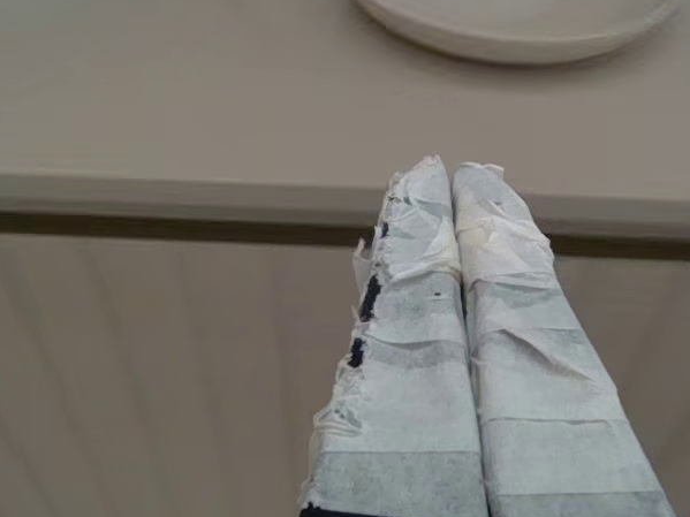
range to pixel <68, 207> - 34.6 centimeters
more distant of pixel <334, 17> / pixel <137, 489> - pixel <137, 489>
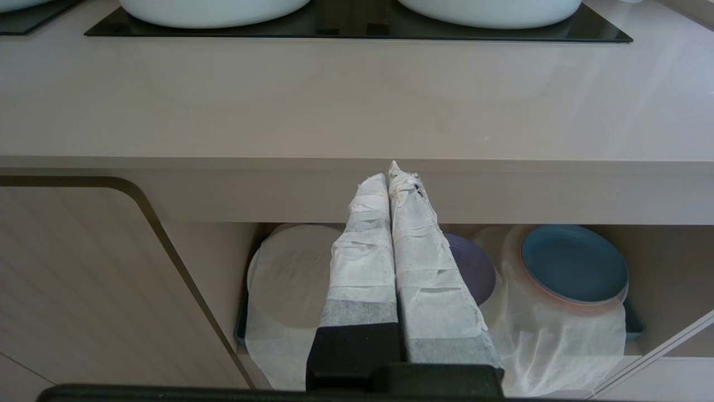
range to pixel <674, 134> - 36.1 centimeters
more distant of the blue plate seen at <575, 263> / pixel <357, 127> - the blue plate seen at <575, 263>
